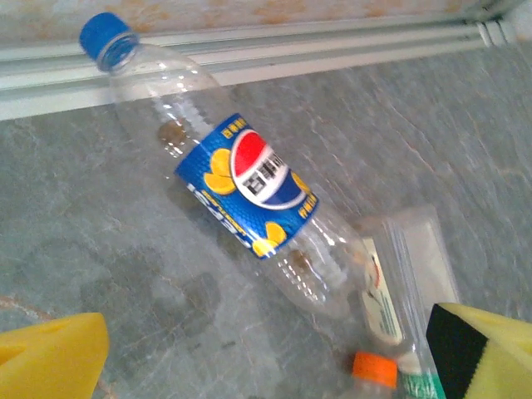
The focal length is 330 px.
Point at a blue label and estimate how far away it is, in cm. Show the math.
Pixel: (247, 185)
Opposite edges: (203, 140), (293, 235)
Apparent size = √((293 - 203)² + (235 - 140)²) = 131 px
Real size ≈ 7.5 cm
Depth = focal length · real size / apparent size = 330 · 7.5 / 131 = 18.9 cm
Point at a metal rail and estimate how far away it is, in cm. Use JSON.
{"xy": [274, 51], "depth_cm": 30.1}
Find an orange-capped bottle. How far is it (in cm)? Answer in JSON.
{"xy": [373, 367], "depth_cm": 23.0}
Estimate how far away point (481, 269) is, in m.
0.321
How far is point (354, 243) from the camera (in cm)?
21.4
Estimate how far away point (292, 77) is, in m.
0.281
